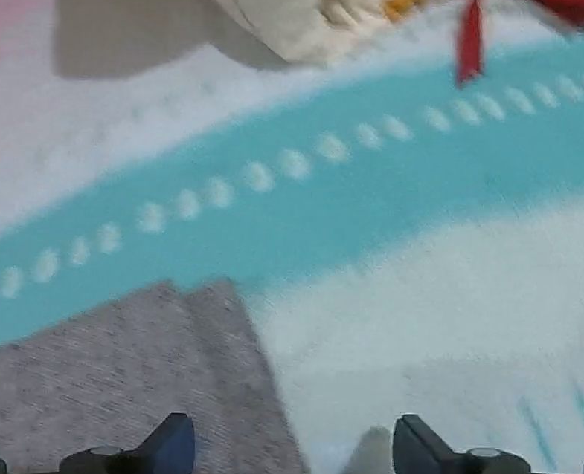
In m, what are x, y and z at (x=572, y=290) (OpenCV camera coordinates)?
(0.119, 0.019, 0.219)

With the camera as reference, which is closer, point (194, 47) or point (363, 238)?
point (363, 238)

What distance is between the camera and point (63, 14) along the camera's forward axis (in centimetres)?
45.0

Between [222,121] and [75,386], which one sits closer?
[75,386]

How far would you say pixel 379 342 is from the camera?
0.703ft

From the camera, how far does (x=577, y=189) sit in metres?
0.253

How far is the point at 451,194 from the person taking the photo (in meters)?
0.259

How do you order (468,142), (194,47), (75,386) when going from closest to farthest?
(75,386), (468,142), (194,47)

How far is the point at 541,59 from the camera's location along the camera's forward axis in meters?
0.323

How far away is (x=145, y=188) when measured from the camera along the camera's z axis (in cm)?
28.5

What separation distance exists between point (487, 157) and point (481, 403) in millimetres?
131

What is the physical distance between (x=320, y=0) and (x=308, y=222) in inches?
5.83

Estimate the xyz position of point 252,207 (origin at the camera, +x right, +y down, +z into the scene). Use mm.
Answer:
(-18, -14, 265)

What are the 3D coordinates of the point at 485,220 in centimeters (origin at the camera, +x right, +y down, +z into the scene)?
(8.7, -0.9, 24.7)

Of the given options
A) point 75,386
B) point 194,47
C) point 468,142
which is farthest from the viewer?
point 194,47

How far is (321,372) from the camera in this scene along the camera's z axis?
0.207 metres

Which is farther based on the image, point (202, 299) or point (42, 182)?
point (42, 182)

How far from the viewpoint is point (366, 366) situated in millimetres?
208

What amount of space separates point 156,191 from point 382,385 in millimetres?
151

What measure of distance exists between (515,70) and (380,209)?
14.4cm

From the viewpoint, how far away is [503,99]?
0.984 feet

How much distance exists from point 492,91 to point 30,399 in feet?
0.924

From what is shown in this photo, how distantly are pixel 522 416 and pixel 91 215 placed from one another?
22.2cm
